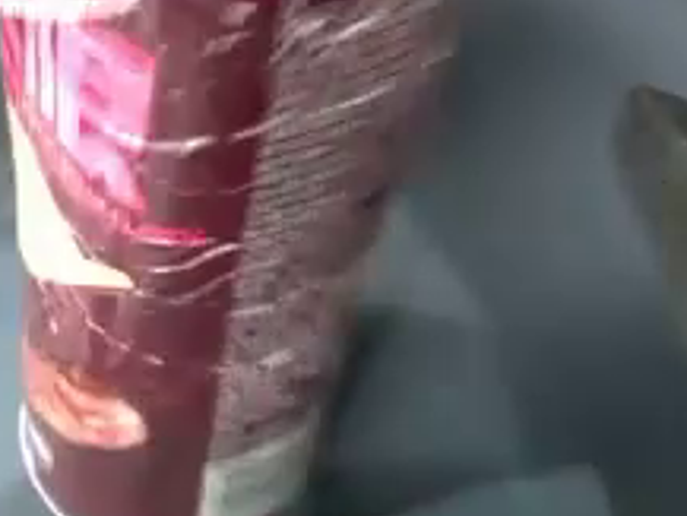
Q: Does point column 577, row 349 appear closer to the camera than point column 251, row 258 in this picture? Write 1 for yes and 0 for no.
A: 0
Q: Find the depth of point column 672, row 210. Measure in cm.
A: 11.9
Q: Which would the camera see as farther away: point column 169, row 254 or point column 615, row 245?
A: point column 615, row 245
Q: What is the true 3D distance from point column 93, row 378 to point column 144, row 457 (cm)?
A: 2.1
Q: Compute the depth of point column 93, row 378 in camera coordinates. Measure in cm.
A: 17.0
